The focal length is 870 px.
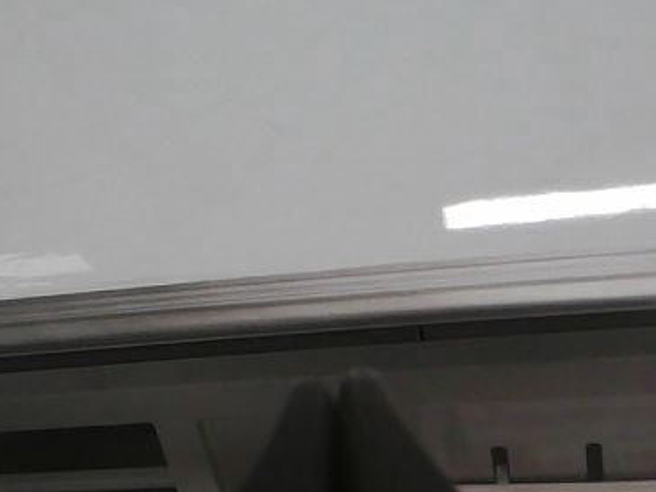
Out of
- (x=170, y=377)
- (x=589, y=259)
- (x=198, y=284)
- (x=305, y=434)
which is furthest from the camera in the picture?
(x=170, y=377)

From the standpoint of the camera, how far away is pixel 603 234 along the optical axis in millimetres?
293

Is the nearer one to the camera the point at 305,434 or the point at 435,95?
the point at 305,434

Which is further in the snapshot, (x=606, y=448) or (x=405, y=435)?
(x=606, y=448)

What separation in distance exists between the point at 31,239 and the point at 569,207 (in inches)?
7.94

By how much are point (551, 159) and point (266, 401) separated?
15.6 cm

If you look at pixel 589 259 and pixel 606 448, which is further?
pixel 606 448

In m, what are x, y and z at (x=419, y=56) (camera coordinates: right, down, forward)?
(0.033, -0.067, 0.307)

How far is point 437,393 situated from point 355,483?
0.270 m

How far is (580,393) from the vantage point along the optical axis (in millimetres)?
353

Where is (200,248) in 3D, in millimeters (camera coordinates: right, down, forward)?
(-47, 1, 324)

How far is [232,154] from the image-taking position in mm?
322

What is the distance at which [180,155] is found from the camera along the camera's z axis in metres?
0.326

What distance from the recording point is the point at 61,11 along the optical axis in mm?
338

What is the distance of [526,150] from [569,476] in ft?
0.559

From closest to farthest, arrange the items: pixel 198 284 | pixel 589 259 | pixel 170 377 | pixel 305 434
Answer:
pixel 305 434
pixel 589 259
pixel 198 284
pixel 170 377

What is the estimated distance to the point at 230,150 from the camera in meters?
0.322

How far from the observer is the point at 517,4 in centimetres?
29.9

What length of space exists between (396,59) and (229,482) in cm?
21.7

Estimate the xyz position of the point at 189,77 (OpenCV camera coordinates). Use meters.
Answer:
(-0.052, -0.063, 0.326)

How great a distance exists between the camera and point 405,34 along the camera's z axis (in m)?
0.308

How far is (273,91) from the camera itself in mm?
318

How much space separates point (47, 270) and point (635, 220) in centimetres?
21.6
